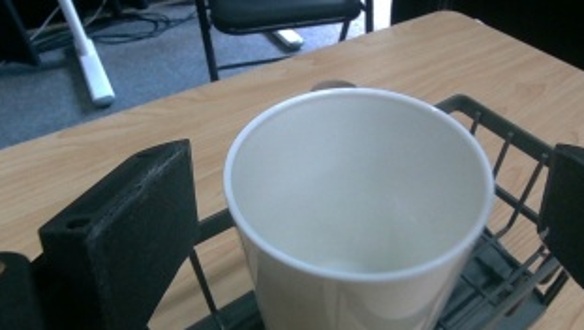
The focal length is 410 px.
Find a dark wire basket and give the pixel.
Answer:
(496, 126)

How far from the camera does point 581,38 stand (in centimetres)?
107.8

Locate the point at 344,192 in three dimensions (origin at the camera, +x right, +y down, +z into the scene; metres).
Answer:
(0.021, 0.010, 0.157)

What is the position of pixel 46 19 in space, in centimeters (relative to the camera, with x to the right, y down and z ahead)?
(-102.5, -61.3, 176.8)

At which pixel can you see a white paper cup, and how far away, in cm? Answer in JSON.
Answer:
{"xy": [359, 207], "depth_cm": 16.0}

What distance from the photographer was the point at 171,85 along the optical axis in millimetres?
1479

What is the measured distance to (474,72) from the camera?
1.330 feet

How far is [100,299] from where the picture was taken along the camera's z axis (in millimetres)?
65

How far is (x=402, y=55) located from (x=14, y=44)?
4.612 feet

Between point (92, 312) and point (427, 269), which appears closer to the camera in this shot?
point (92, 312)

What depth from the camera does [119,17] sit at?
188.0 cm

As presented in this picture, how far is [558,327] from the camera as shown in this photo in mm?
219

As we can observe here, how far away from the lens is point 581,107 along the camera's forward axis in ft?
1.169

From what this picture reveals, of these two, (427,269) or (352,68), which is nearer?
(427,269)

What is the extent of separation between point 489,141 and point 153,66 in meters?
1.471

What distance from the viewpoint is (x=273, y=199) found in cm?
14.4

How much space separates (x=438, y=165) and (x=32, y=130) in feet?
4.965

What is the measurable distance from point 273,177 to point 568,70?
411mm

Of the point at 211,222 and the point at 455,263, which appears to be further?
the point at 211,222
